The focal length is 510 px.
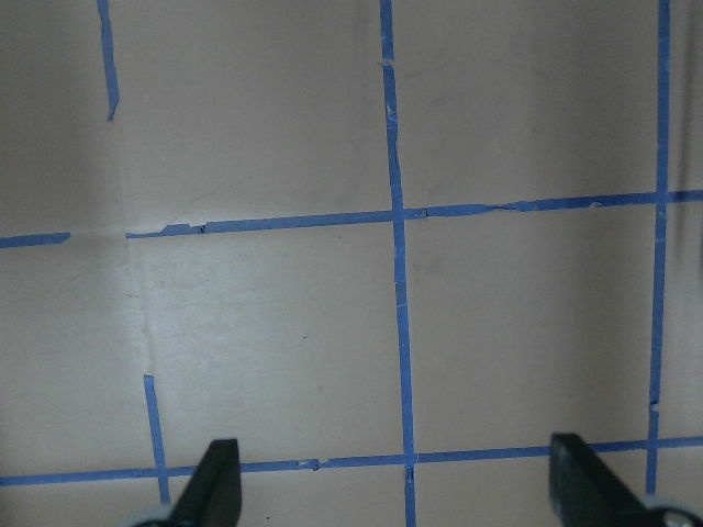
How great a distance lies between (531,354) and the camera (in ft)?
1.582

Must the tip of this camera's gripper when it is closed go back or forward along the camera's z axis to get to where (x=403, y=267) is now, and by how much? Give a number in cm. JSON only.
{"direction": "forward", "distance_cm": 31.0}

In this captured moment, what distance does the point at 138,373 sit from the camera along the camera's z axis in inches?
19.27

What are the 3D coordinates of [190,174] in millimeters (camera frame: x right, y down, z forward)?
(-146, -80, 458)

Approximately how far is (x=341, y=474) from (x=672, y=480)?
328mm

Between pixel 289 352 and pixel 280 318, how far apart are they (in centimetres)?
3.4

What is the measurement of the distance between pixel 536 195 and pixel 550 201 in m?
0.014

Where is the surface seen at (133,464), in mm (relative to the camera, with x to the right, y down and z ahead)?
(-218, 200, 505)

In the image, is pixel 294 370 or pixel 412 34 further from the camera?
pixel 294 370

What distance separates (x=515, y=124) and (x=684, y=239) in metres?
0.189

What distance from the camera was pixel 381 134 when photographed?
451 mm

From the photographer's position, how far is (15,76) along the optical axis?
17.56 inches

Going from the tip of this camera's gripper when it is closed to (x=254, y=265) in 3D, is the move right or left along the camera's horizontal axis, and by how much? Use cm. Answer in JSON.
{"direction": "left", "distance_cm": 10.3}

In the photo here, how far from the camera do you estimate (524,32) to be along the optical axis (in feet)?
1.430

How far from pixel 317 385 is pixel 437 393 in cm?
11.5

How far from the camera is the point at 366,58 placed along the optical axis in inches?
17.35

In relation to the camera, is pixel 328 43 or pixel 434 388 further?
pixel 434 388

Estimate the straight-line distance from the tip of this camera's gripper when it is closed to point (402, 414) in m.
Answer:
0.347

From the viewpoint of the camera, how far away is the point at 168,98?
44.8 centimetres

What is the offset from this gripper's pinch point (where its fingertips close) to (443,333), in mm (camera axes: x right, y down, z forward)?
(72, 8, 319)

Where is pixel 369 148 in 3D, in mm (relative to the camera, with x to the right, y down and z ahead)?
(14, -102, 453)

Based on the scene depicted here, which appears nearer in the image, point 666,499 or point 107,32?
point 107,32

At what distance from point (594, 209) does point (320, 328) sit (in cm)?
27.2

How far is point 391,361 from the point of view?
1.591ft

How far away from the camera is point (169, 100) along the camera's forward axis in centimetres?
44.8
